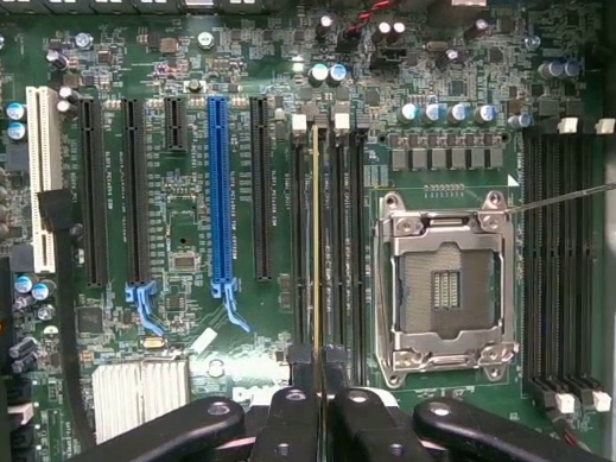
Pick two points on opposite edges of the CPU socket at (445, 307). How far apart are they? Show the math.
Actual size ≈ 8.4 cm
Opposite edges: (442, 210), (447, 369)
Size in the image = sqrt((447 - 442)^2 + (369 - 210)^2) = 159 px
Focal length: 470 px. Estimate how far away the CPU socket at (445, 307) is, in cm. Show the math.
Distance = focal length * actual size / size in the image = 470 * 8.4 / 159 = 24.8 cm
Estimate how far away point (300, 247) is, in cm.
23.8
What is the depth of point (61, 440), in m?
0.23
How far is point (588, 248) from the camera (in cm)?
24.8
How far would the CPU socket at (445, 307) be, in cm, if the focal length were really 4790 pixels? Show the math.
Distance = focal length * actual size / size in the image = 4790 * 8.4 / 159 = 253.1 cm
